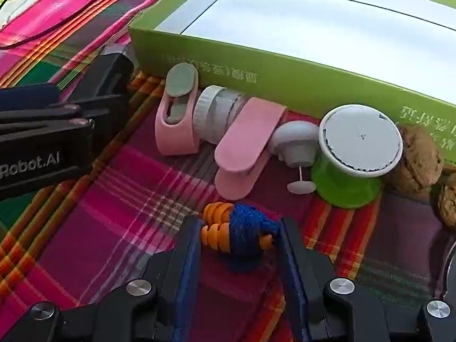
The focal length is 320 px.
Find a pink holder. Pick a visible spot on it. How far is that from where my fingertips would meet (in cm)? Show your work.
Where the fingertips would meet: pixel (238, 233), depth ≈ 12.9 cm
Pink holder: pixel (242, 155), depth ≈ 12.7 cm
Ahead = object depth - fingertip depth = 12.7 - 12.9 = -0.2 cm
Right of the fingertips ≈ 0.1 cm
Down from the fingertips ≈ -3.2 cm
Total distance = sqrt(ahead^2 + right^2 + down^2) = sqrt((-0.2)^2 + 0.1^2 + (-3.2)^2) = 3.2 cm
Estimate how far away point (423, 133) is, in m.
0.119
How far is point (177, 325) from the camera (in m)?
0.070
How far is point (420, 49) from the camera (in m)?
0.194
